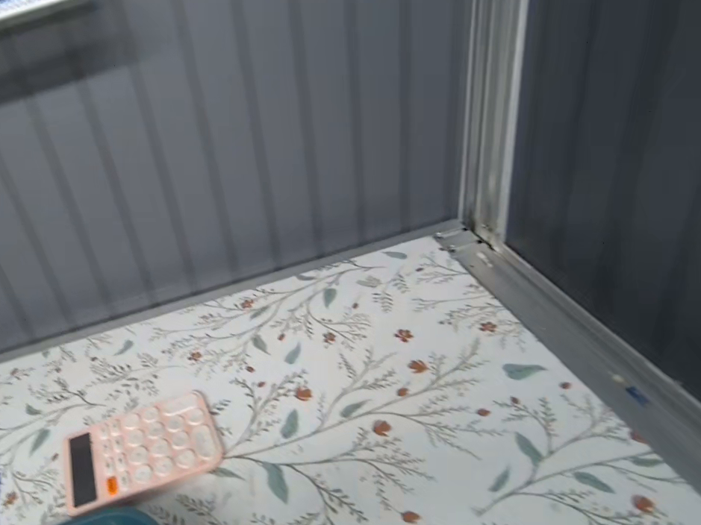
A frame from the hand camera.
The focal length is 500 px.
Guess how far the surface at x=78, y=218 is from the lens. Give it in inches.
20.9 in.

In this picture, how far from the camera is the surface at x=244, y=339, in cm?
Looks like 55.5 cm.

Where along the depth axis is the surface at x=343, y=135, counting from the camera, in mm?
Maybe 620 mm.

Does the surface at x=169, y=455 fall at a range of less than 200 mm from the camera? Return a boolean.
false

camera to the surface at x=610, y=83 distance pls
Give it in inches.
About 20.8 in from the camera.

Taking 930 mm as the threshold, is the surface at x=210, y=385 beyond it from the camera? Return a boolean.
false

